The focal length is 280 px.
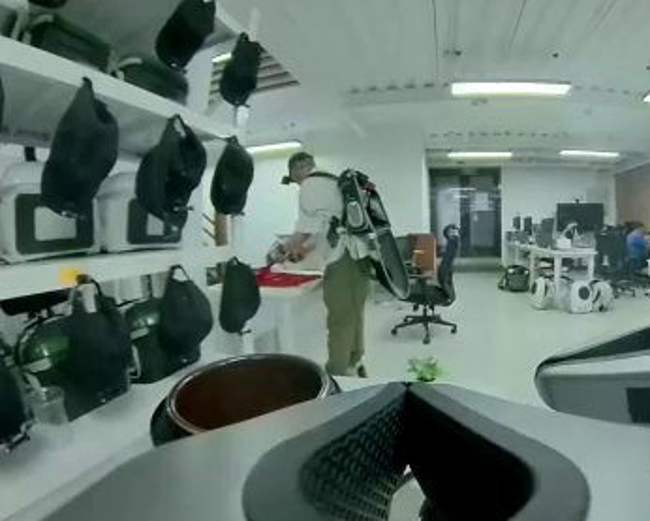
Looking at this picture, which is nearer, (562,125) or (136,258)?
(136,258)

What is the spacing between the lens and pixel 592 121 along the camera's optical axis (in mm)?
2763

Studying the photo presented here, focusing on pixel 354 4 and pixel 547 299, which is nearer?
pixel 354 4

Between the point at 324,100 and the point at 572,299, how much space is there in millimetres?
3930

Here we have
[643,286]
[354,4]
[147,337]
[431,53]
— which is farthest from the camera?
[643,286]

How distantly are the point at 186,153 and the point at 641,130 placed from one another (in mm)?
5863

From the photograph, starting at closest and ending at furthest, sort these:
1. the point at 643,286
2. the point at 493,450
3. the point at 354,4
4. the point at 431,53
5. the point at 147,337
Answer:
the point at 493,450 < the point at 147,337 < the point at 354,4 < the point at 431,53 < the point at 643,286

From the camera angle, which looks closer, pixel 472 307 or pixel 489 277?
pixel 472 307

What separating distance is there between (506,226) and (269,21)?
13.710 ft

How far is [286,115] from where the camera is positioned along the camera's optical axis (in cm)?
431.1

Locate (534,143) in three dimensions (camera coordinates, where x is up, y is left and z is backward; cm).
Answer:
(191.5, -330.3, -354.2)

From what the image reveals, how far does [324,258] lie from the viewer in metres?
1.619

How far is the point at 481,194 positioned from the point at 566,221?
4.866 ft

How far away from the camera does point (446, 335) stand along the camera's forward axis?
102.81 inches

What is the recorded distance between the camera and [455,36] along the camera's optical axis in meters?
1.978

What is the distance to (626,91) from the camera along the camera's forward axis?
1.910 meters

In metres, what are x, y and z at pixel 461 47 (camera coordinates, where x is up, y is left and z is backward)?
(2.091, -1.213, -2.119)

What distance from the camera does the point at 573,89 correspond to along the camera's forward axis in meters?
2.292

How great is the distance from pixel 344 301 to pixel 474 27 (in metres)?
2.544

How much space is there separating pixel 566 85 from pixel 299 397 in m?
3.200

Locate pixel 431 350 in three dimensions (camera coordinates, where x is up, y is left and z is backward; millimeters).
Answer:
(-815, -903, -2335)

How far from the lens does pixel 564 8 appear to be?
48.31 inches

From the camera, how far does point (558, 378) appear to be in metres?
0.108
